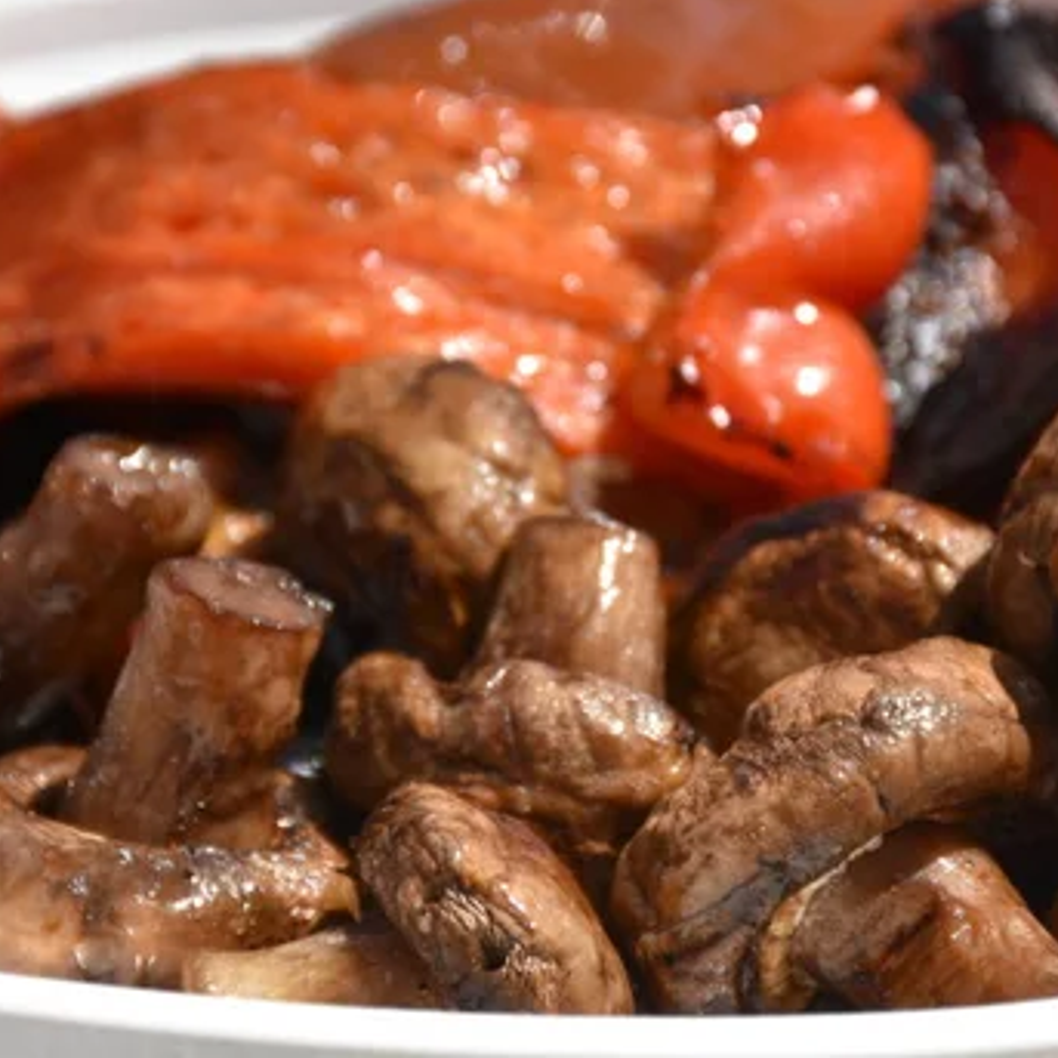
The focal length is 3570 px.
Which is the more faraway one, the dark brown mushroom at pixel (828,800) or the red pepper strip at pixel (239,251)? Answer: I'd go with the red pepper strip.
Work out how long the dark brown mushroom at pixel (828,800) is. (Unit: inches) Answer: 1.8 inches end to end.
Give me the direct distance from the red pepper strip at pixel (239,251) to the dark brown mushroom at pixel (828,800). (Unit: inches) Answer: ~4.4 inches
